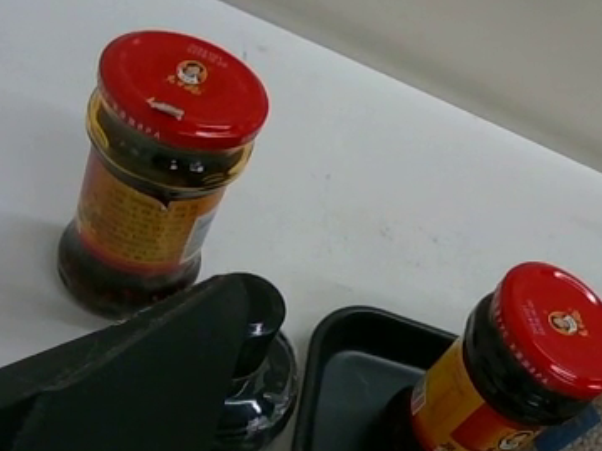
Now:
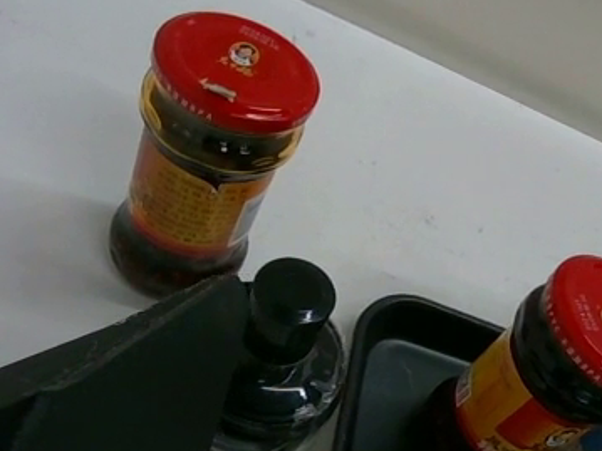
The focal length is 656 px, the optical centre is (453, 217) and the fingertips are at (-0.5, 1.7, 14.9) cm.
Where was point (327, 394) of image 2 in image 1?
[280, 406]
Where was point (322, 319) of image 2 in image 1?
[272, 332]
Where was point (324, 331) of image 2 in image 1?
[275, 343]
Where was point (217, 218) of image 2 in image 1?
[167, 236]
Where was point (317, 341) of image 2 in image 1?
[268, 353]
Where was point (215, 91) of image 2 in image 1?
[162, 110]
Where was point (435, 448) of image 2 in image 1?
out of view
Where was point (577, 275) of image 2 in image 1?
[524, 282]
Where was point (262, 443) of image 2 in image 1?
out of view
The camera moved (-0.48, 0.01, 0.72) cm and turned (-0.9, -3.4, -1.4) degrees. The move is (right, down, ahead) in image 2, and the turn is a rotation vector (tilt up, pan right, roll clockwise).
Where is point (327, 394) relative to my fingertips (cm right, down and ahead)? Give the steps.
Same point in image 1: (280, 406)
Lens distortion: small
Corrected for the turn = (280, 406) rotated by (0.9, 3.4, 1.4) degrees = (317, 389)
Disparity in x = 317 - 327 = -10 px
Pixels from centre = 317 - 453 = -136 px
Depth = (focal length · move right - pixels from centre · move ahead) / disparity = (656 · (-0.48) - (-136) · 0.72) / (-10) = (-314.88 - (-97.92)) / (-10) = -216.96 / (-10) = 21.7 cm
Right of the camera = (x - centre x) · depth / focal length = (327 - 453) · 21.7 / 656 = -4.2 cm
Down from the camera = (y - centre y) · depth / focal length = (394 - 217) · 21.7 / 656 = 5.9 cm
Offset = (right, down, depth) - fingertips = (-4.2, 5.9, 21.7) - (-0.5, 1.7, 14.9) = (-3.7, 4.2, 6.8) cm
If I closed now, would that point be between the fingertips? no
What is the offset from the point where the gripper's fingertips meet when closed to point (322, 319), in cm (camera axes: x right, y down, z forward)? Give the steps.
Same point in image 1: (272, 332)
Lens distortion: small
Corrected for the turn = (272, 332) rotated by (0.9, 3.4, 1.4) degrees = (311, 316)
Disparity in x = 311 - 322 = -11 px
Pixels from centre = 311 - 453 = -142 px
Depth = (focal length · move right - pixels from centre · move ahead) / disparity = (656 · (-0.48) - (-142) · 0.72) / (-11) = (-314.88 - (-102.24)) / (-11) = -212.64 / (-11) = 19.3 cm
Right of the camera = (x - centre x) · depth / focal length = (322 - 453) · 19.3 / 656 = -3.9 cm
Down from the camera = (y - centre y) · depth / focal length = (319 - 217) · 19.3 / 656 = 3.0 cm
Offset = (right, down, depth) - fingertips = (-3.9, 3.0, 19.3) - (-0.5, 1.7, 14.9) = (-3.4, 1.3, 4.4) cm
If I closed now, would that point be between the fingertips? no
